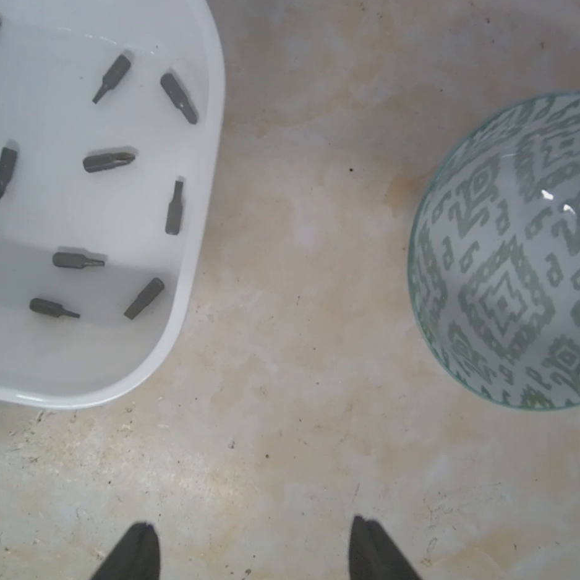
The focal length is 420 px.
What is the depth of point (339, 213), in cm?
21.8
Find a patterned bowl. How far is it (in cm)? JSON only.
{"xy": [558, 224], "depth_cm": 20.7}
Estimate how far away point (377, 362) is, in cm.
23.0
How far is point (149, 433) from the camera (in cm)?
23.3
